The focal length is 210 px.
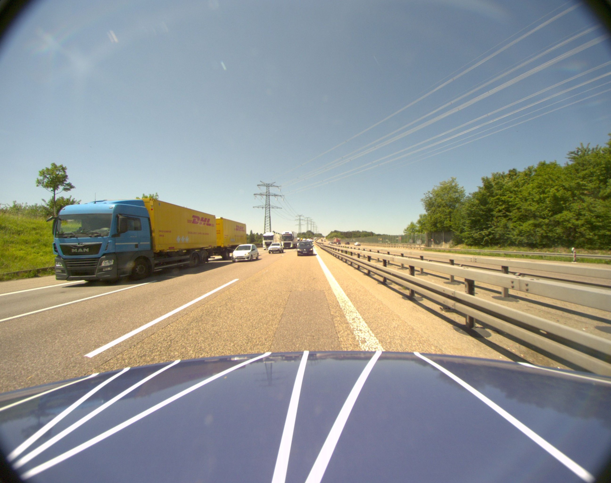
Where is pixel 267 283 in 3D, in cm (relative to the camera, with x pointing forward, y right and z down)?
(884, -161, 162)

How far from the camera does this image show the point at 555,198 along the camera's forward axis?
24.2 meters

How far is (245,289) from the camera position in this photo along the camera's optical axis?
25.6ft

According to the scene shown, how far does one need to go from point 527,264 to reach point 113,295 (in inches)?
1028

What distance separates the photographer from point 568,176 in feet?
79.0

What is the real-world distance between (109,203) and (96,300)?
17.5ft

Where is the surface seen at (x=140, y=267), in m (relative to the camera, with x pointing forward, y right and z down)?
(9.92, -7.71, 1.11)

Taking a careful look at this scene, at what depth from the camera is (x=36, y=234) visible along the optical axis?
56.4ft

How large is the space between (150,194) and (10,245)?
1143cm

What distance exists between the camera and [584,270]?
13.6m

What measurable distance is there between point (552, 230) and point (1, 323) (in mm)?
40638

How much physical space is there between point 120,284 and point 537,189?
4285 centimetres

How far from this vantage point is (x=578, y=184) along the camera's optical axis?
22905mm

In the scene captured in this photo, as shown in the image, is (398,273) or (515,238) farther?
(515,238)

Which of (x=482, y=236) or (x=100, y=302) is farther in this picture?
(x=482, y=236)

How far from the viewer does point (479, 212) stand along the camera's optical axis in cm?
3192

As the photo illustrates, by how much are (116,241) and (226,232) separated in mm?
11626

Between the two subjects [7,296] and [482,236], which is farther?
[482,236]

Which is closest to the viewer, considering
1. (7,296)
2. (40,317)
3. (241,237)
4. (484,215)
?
(40,317)

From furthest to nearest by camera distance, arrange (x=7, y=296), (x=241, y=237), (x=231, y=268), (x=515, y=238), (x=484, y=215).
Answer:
(x=484, y=215), (x=515, y=238), (x=241, y=237), (x=231, y=268), (x=7, y=296)

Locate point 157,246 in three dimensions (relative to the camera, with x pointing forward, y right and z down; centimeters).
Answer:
(1099, -763, 11)

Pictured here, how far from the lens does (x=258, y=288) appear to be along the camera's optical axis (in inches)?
314

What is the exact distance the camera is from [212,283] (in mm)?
9050
